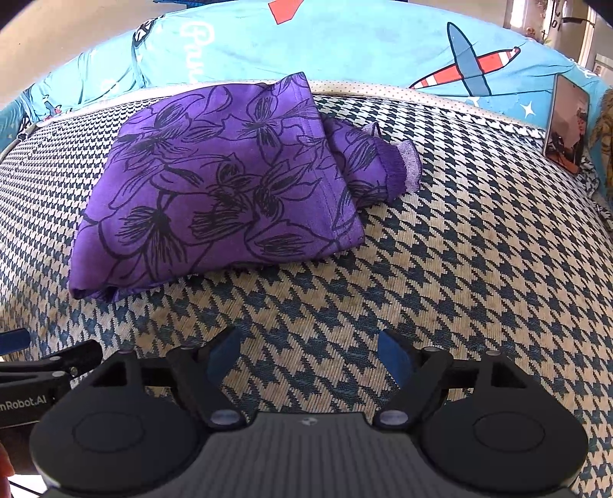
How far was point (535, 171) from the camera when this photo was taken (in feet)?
0.86

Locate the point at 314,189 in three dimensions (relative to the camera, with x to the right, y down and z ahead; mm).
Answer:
(5, -57, 206)

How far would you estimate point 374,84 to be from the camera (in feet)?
1.19

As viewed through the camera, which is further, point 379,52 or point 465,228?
point 379,52

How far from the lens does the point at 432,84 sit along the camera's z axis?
1.137 ft

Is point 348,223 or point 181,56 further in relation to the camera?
point 181,56

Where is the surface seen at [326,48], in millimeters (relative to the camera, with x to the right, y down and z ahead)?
(30, -349, 358)

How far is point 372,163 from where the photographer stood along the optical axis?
0.21 metres

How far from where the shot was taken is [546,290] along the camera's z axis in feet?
0.56

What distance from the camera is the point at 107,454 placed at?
0.04 meters

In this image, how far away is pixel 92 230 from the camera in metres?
0.17

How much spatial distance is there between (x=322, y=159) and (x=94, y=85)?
737 millimetres

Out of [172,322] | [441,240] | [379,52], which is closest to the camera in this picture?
[172,322]

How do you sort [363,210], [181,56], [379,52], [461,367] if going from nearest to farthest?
[461,367] → [363,210] → [379,52] → [181,56]

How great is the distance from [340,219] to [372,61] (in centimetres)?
34.1

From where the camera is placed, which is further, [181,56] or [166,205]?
[181,56]

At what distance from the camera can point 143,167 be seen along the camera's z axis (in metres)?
0.20

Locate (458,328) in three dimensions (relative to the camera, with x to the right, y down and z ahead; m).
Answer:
(0.097, 0.040, 0.164)

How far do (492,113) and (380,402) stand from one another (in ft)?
1.43

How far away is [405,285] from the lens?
0.19 meters

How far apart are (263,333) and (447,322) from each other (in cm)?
11.8

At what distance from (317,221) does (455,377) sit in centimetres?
14.2

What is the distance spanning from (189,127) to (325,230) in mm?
181
